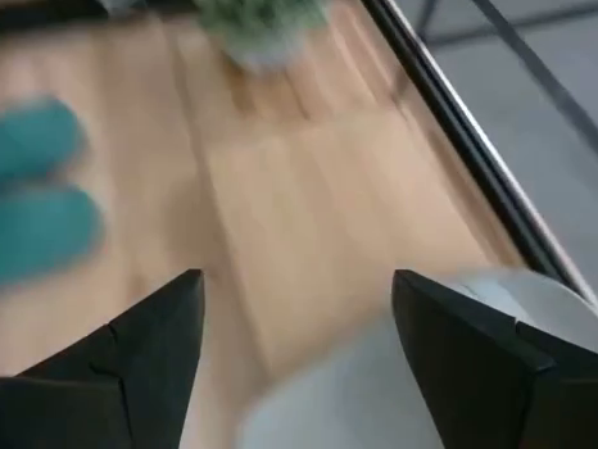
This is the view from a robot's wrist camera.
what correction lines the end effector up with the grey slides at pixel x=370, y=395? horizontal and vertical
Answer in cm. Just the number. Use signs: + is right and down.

+5.3, +14.4

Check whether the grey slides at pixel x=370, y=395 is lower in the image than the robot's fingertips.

yes

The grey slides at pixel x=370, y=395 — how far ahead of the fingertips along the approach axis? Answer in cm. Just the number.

11.1

